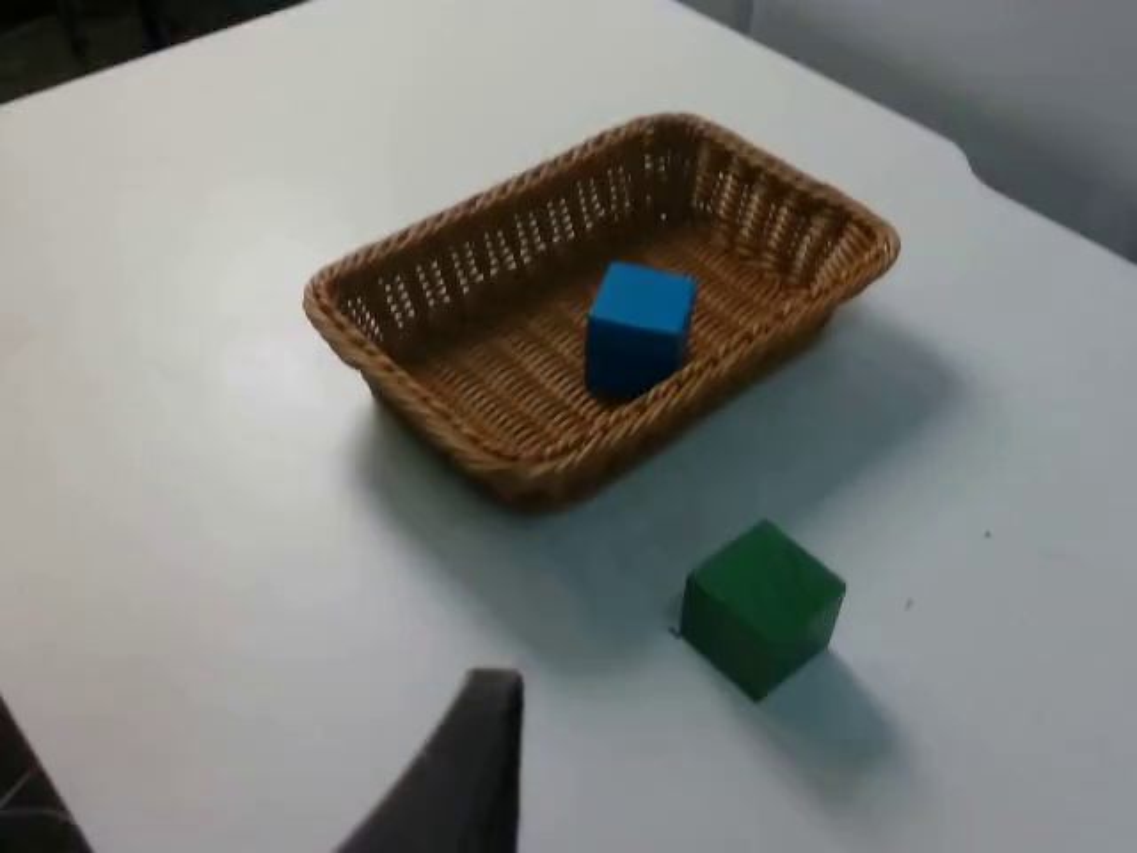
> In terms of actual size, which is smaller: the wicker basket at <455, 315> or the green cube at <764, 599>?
The green cube.
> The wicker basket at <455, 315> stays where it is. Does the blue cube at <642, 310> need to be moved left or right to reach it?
Left.
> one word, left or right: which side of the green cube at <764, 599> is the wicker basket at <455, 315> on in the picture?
Left.
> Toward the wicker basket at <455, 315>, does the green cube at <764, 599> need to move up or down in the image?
Up.
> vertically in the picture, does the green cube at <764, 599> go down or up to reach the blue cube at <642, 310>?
Up.
